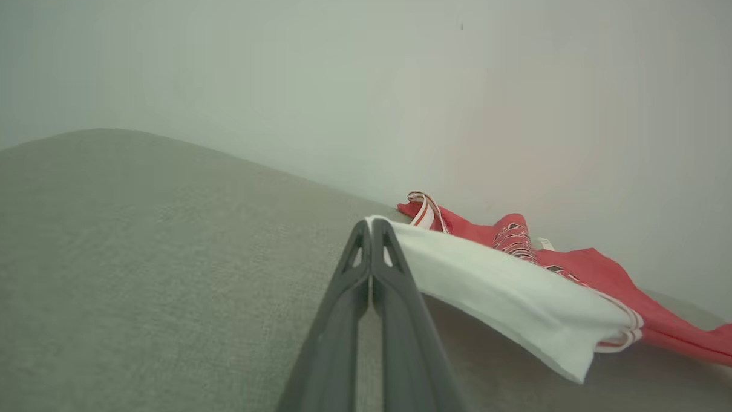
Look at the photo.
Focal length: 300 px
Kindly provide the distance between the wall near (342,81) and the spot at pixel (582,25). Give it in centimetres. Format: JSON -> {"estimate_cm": 37.5}
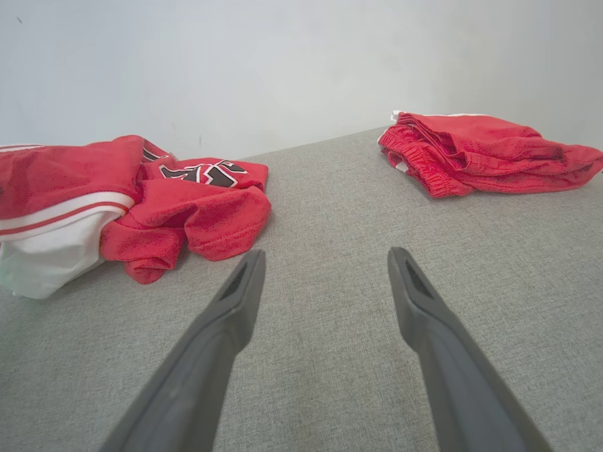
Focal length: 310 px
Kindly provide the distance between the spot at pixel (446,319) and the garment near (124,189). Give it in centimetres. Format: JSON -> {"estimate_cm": 26.8}
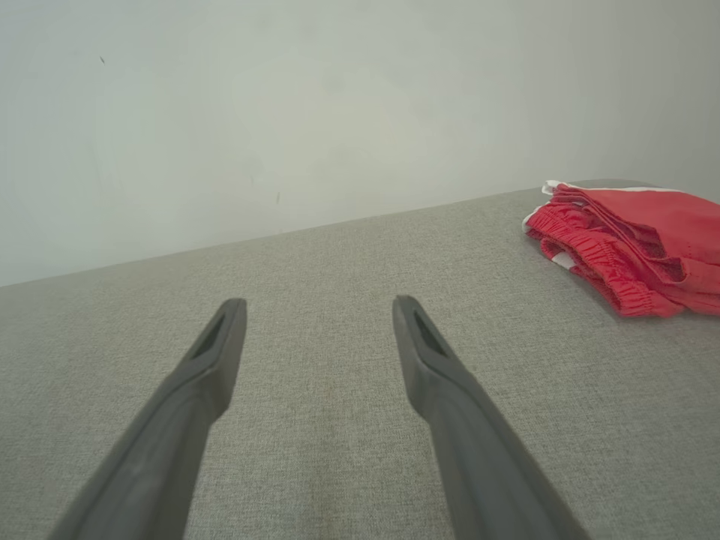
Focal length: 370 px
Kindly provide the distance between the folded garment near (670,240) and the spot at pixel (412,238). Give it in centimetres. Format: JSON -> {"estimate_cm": 20.1}
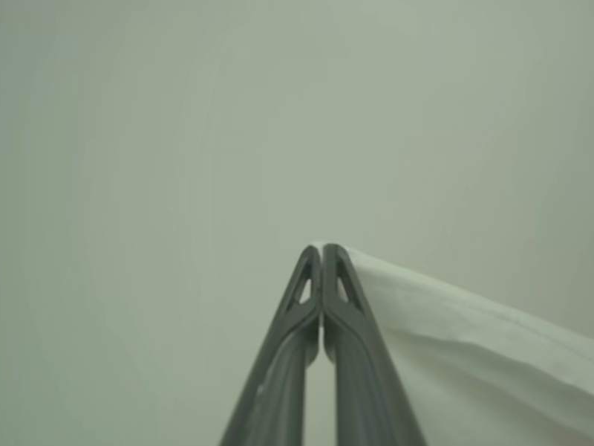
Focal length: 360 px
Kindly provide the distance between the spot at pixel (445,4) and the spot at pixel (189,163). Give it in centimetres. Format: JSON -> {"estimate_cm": 34.2}
